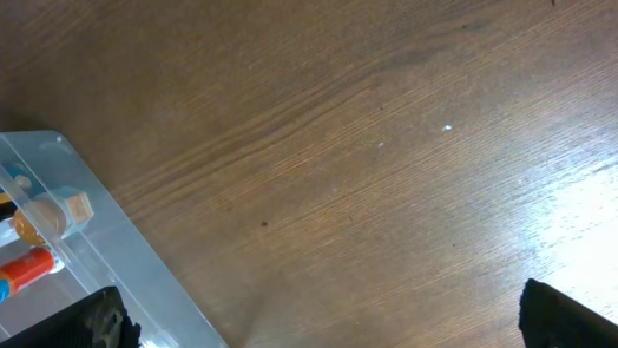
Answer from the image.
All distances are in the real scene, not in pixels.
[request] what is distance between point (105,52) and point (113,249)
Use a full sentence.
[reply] A string stretched from point (105,52) to point (113,249) would measure 0.18 metres.
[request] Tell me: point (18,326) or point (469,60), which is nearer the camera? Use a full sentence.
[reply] Comparing point (18,326) and point (469,60), the smaller distance from the camera belongs to point (469,60).
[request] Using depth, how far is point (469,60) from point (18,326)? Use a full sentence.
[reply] The vector from point (469,60) to point (18,326) has a length of 0.52 metres.
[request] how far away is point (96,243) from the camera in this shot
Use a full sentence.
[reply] Point (96,243) appears at a camera distance of 0.34 metres.
